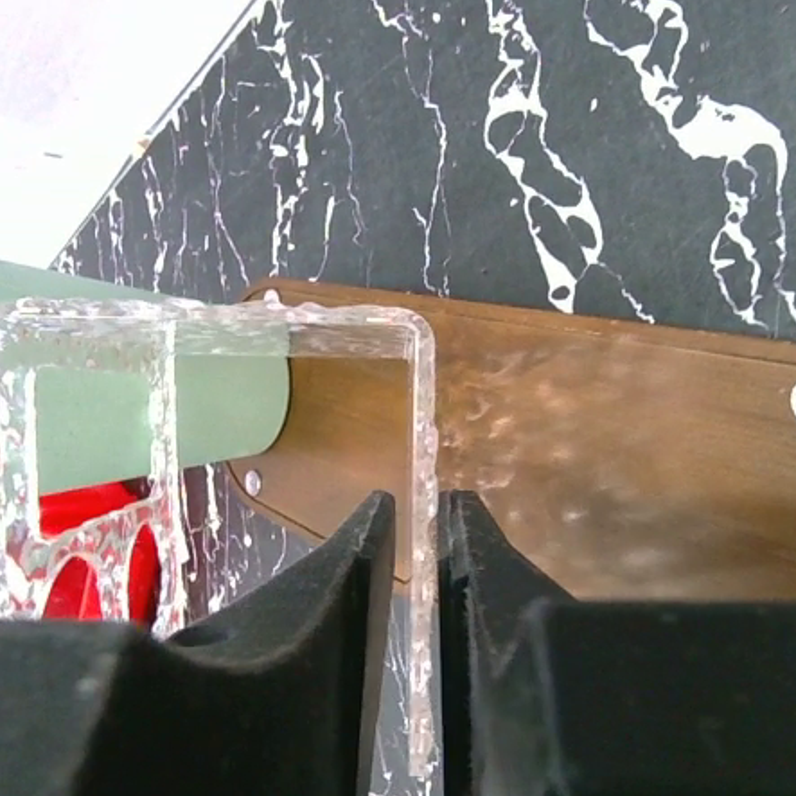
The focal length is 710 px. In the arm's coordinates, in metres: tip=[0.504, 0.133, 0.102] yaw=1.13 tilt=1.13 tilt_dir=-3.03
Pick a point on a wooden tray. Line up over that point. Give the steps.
Wooden tray: at (642, 457)
Where the gripper would land: (575, 487)
Gap right in the picture ≈ 0.020 m
Gap up in the picture ≈ 0.009 m
Picture right, in the arm's axes = (cos(yaw), sin(yaw)) = (cos(1.13), sin(1.13)) = (0.427, 0.904)
Picture up, in the arm's axes = (-sin(yaw), cos(yaw)) = (-0.904, 0.427)
Move = gap right × picture right + gap up × picture up = 0.020 × (0.427, 0.904) + 0.009 × (-0.904, 0.427) = (0.000, 0.022) m
New position = tip + move = (0.504, 0.133) + (0.000, 0.022) = (0.504, 0.155) m
Length of the move = √(0.000² + 0.022²) = 0.022 m
Lined up before moving (within 0.02 m)? 0.022 ≥ 0.02, so no
